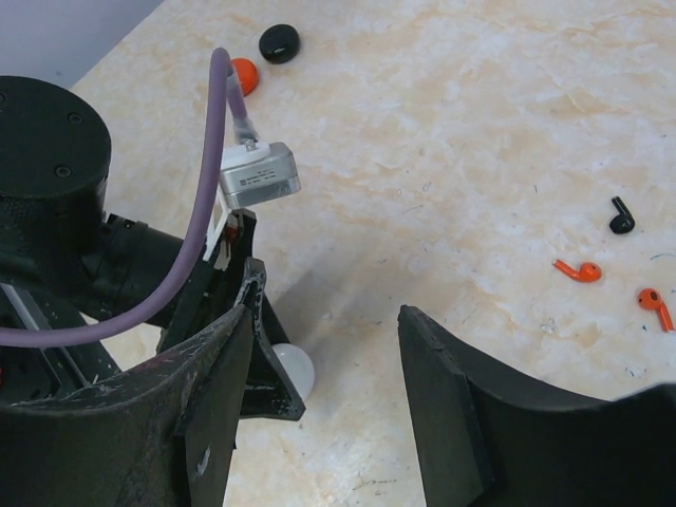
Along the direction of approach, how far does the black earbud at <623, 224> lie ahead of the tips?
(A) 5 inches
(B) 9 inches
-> A
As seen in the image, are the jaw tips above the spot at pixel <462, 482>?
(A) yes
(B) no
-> A
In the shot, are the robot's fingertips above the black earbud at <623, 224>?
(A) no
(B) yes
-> A
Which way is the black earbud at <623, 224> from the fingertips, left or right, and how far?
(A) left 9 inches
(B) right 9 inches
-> B
